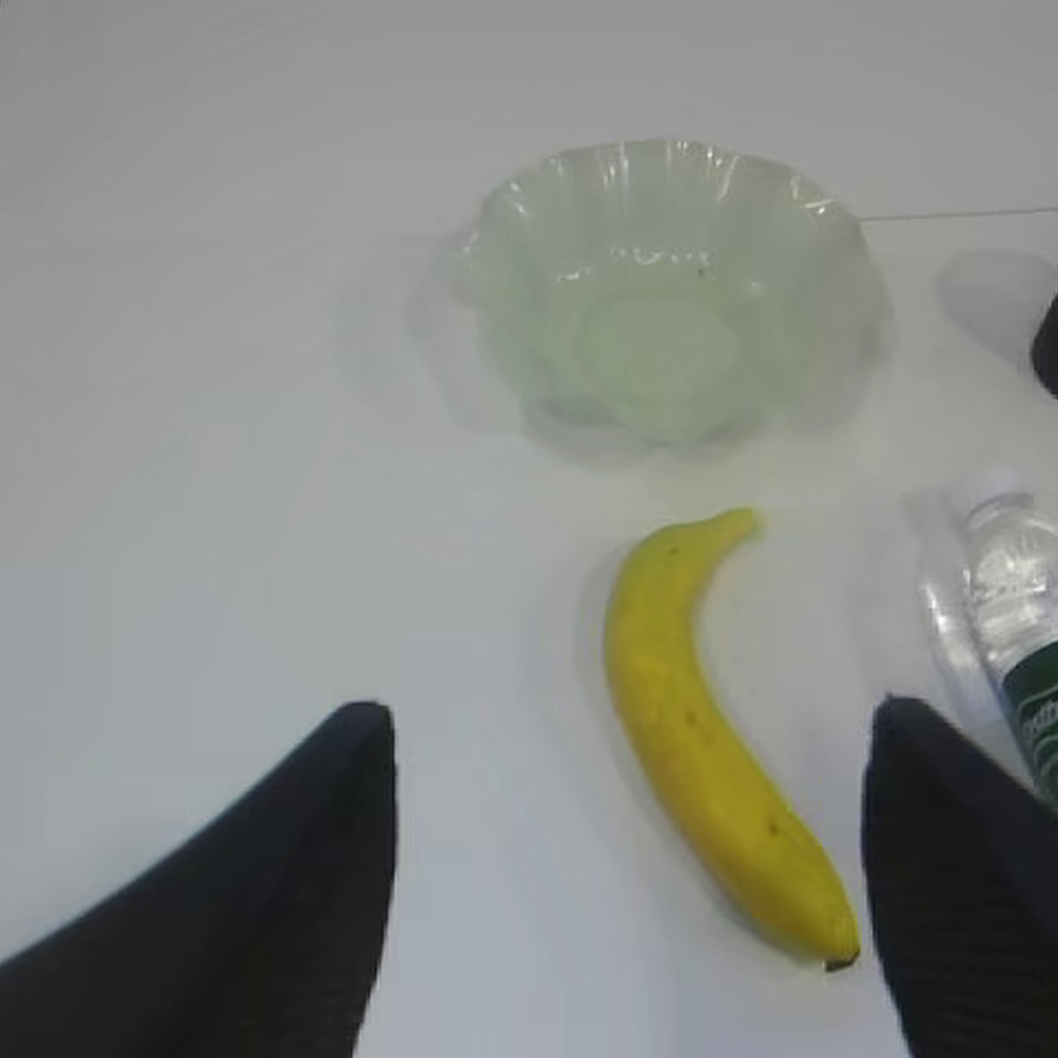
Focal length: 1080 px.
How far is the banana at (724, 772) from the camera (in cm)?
42.4
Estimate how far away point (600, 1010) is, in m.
0.38
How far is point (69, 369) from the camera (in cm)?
54.6
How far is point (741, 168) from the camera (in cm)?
58.3
